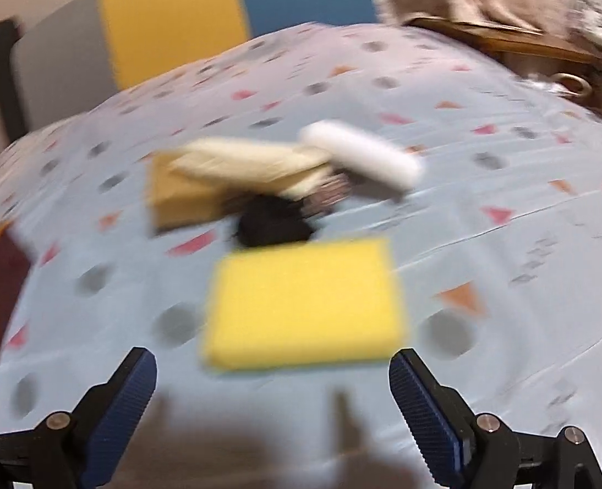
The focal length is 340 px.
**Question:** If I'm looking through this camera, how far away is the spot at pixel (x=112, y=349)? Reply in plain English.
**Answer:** It's about 193 mm away.

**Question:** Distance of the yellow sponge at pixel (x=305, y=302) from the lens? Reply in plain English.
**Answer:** Close to 175 mm.

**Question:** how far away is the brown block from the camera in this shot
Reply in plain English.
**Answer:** Around 244 mm.

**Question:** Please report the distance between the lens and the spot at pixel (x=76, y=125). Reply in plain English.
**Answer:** The camera is 533 mm from the spot at pixel (x=76, y=125).

